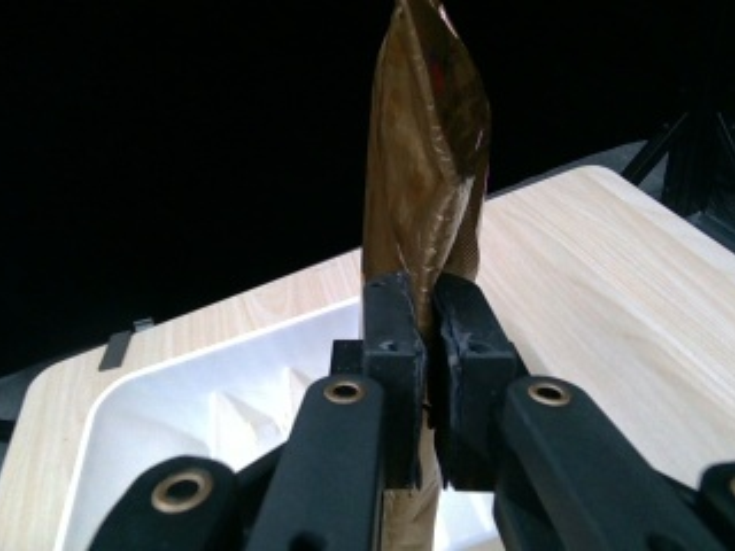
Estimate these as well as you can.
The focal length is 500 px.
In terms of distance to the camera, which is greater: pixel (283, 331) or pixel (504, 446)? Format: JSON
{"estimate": "pixel (283, 331)"}
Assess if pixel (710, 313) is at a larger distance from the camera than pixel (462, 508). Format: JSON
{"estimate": true}
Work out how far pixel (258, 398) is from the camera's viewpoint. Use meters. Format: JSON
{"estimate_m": 0.340}
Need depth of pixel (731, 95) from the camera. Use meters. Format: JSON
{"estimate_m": 1.057}
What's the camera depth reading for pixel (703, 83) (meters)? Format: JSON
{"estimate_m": 1.025}
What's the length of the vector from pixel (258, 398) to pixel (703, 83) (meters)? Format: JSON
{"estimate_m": 1.138}
